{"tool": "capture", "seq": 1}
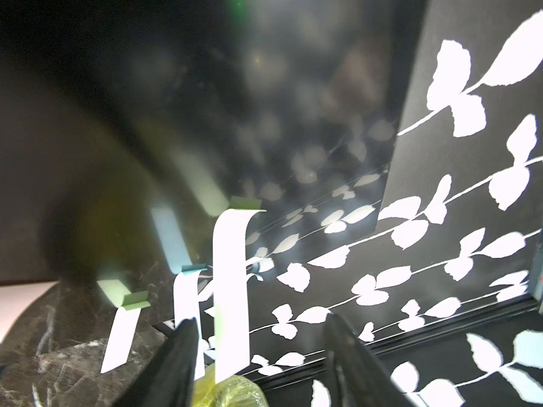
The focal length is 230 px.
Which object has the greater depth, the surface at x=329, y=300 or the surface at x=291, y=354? Looks like the surface at x=291, y=354.
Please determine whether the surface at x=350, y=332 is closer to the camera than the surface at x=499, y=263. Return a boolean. True
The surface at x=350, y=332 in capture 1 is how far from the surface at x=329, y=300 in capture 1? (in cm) My estimate is 62.2 cm.
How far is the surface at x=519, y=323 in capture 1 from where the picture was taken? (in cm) That's 70.2 cm.
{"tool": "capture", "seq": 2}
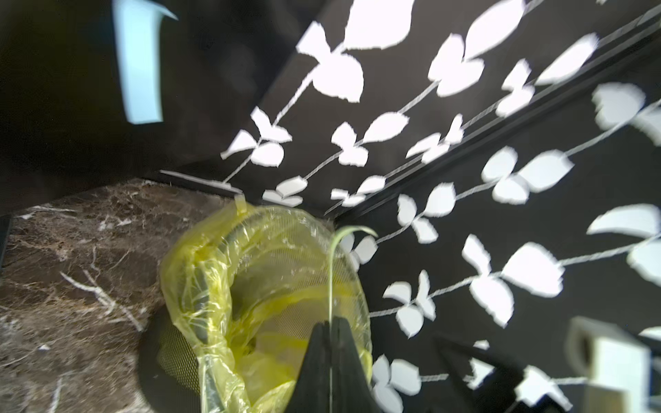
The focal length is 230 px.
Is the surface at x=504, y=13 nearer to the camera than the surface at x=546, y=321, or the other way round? It looks like the surface at x=504, y=13 is nearer.
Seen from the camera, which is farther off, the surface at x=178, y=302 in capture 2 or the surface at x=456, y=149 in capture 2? It's the surface at x=456, y=149 in capture 2.
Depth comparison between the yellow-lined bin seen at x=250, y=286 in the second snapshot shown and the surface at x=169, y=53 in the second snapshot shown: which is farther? I think the yellow-lined bin seen at x=250, y=286 in the second snapshot shown.
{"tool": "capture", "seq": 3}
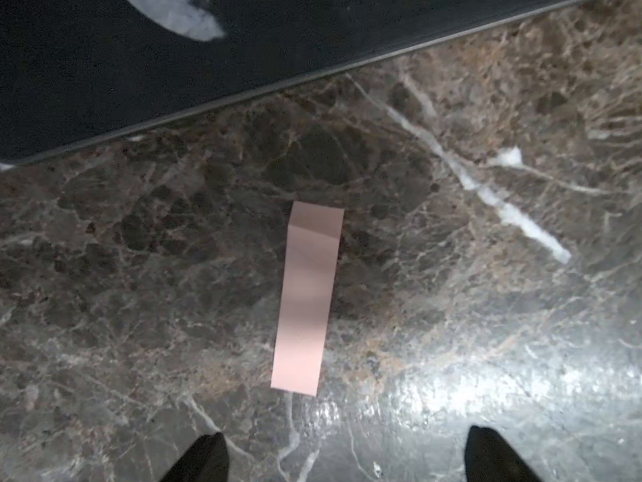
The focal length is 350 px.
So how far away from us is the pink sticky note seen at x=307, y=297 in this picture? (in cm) The camera is 13.9 cm from the pink sticky note seen at x=307, y=297.
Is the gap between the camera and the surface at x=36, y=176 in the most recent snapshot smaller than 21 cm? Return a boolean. True
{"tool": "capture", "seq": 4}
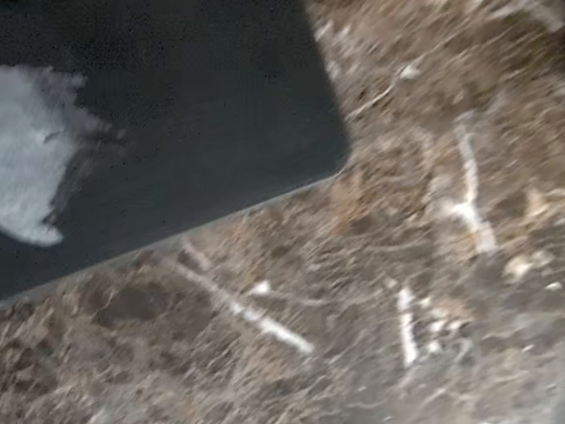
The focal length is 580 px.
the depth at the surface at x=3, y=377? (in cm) It's roughly 32.8 cm from the lens.
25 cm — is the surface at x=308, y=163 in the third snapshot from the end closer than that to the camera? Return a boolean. False
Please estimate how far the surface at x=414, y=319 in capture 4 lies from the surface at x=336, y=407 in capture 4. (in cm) roughly 6.1 cm
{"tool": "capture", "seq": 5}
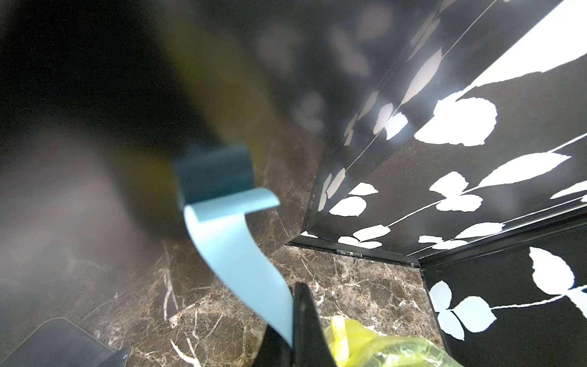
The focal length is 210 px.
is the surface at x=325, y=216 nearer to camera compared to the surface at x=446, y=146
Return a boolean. False
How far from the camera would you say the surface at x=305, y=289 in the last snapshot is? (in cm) Estimated at 8.9 cm.
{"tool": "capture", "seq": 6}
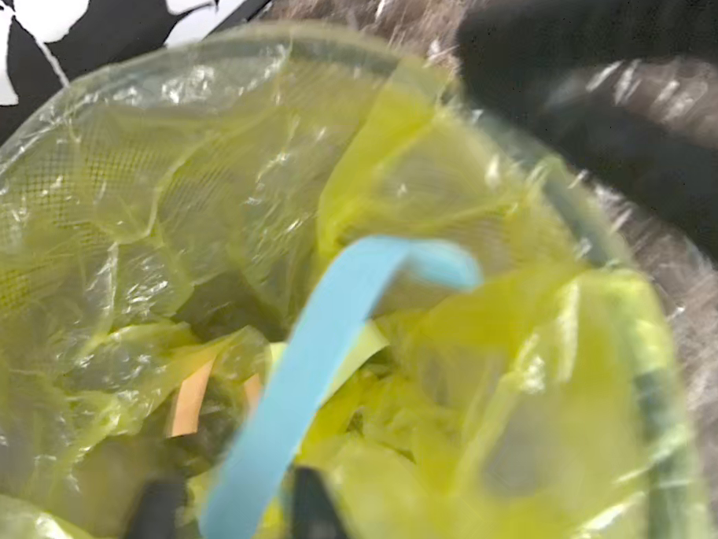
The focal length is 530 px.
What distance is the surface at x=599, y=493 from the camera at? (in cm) 16.1 cm, roughly.
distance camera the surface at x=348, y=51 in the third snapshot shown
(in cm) Roughly 11.6 cm.
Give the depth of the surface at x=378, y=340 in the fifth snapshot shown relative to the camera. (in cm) Depth: 18.1 cm.
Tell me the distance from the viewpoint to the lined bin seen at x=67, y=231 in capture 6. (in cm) Estimated at 21.3 cm.
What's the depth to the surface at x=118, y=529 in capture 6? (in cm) I'd estimate 25.3 cm.
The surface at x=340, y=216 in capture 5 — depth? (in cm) Roughly 46.8 cm.
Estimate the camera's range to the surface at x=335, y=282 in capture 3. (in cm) The depth is 13.7 cm.
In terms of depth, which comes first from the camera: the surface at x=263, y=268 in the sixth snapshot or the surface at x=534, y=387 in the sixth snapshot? the surface at x=534, y=387 in the sixth snapshot
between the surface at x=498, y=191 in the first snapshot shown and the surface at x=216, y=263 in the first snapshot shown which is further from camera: The surface at x=498, y=191 in the first snapshot shown sits farther back.
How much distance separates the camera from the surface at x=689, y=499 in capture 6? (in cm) I'd say 15.8 cm.
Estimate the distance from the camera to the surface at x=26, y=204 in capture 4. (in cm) I'd say 32.5 cm.
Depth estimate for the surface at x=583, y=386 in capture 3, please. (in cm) Looks like 13.1 cm.
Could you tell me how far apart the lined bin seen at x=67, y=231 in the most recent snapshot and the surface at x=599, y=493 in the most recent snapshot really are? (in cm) 20.4 cm
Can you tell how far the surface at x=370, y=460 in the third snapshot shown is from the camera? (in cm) It's 14.5 cm away.
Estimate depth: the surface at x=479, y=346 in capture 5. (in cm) Maybe 53.2 cm.
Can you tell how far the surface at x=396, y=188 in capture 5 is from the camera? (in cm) Looks like 37.9 cm.
